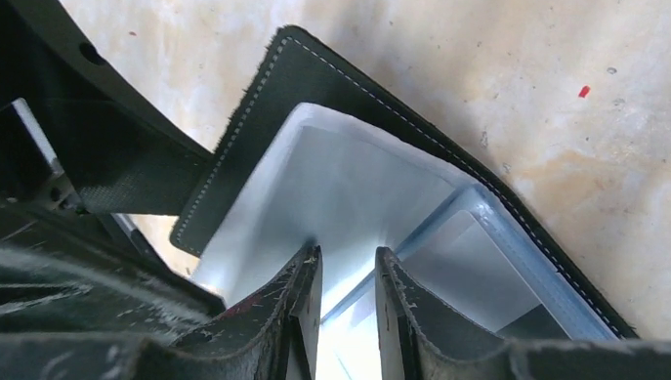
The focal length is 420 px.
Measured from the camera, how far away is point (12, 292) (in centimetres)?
11.4

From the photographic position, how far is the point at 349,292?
17.1cm

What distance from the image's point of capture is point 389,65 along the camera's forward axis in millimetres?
159

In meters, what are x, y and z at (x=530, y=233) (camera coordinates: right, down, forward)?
(0.060, 0.013, 0.126)

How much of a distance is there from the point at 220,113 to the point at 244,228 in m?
0.116

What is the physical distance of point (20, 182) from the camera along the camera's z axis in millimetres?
152

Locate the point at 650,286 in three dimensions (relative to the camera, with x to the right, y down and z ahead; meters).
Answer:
(0.086, 0.026, 0.109)

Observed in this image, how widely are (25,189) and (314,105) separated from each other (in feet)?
0.370

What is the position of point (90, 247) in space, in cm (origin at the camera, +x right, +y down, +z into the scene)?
(-6.4, 1.5, 11.2)

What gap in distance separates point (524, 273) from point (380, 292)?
4.5cm

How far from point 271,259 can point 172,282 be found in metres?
0.037

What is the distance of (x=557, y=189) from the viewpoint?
0.123 metres

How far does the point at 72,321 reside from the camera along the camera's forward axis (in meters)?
0.123

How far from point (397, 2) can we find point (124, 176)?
120mm

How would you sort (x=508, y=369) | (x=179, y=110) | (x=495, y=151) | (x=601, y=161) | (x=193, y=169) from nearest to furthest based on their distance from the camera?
(x=508, y=369), (x=601, y=161), (x=495, y=151), (x=193, y=169), (x=179, y=110)

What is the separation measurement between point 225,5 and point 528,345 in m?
0.231

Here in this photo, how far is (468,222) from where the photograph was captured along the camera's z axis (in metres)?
0.136

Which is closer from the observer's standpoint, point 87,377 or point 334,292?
point 87,377

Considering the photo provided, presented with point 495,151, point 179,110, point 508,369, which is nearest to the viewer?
point 508,369

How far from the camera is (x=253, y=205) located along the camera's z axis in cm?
13.6

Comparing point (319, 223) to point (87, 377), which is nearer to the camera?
point (87, 377)

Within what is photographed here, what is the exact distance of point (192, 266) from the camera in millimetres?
278

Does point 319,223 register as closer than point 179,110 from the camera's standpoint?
Yes
